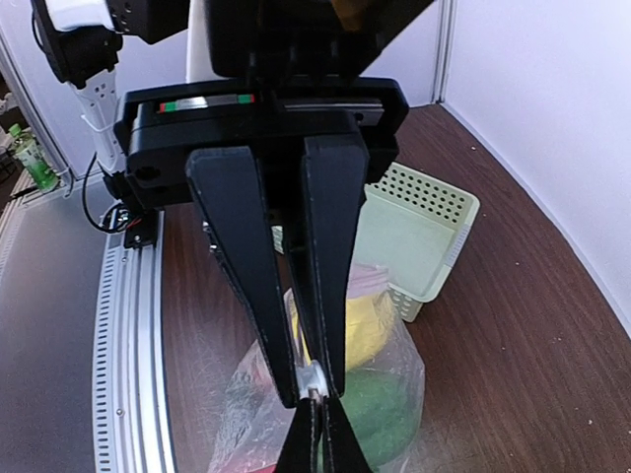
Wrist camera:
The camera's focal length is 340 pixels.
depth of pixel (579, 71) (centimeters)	39.5
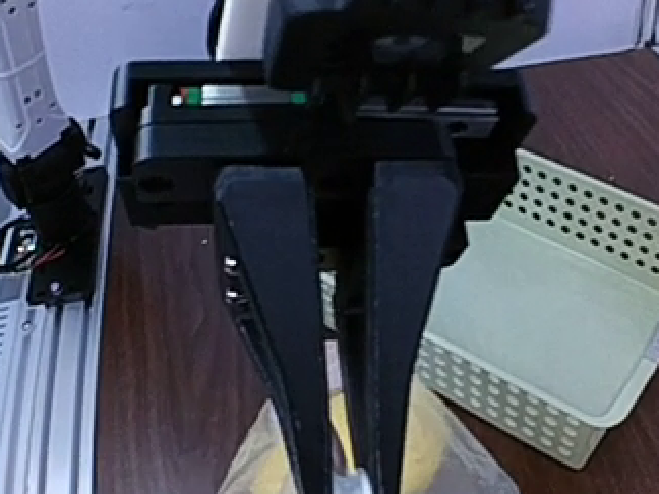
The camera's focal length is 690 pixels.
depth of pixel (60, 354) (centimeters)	58.4
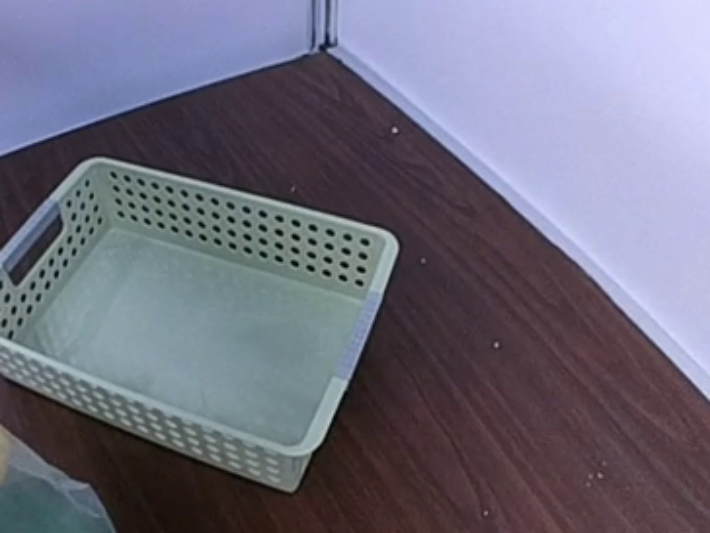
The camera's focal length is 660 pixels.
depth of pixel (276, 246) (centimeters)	56.8
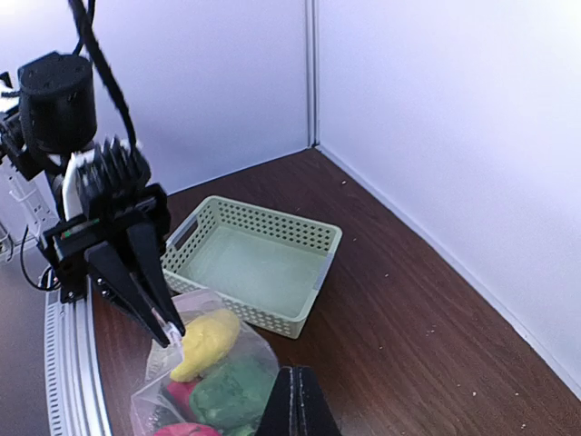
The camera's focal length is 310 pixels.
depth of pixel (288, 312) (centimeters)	52.1
